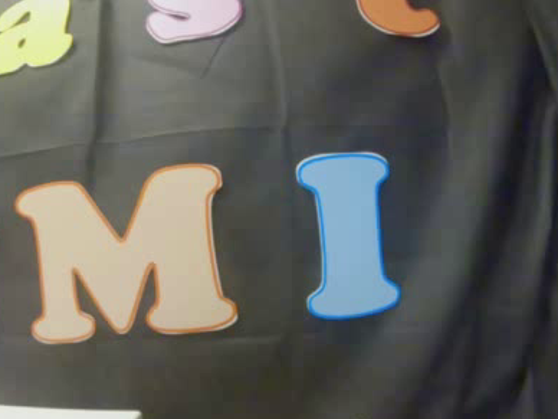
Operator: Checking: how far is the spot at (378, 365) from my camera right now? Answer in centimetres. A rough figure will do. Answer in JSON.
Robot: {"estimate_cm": 77}
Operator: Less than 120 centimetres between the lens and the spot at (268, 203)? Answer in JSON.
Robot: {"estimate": true}
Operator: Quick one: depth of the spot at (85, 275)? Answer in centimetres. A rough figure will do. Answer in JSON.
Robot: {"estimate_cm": 76}
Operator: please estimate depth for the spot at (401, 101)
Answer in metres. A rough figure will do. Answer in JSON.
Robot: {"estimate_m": 0.87}
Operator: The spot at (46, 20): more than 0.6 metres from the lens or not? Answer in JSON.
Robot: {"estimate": true}
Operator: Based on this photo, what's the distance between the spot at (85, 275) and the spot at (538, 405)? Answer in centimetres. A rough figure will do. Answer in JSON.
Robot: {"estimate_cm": 95}
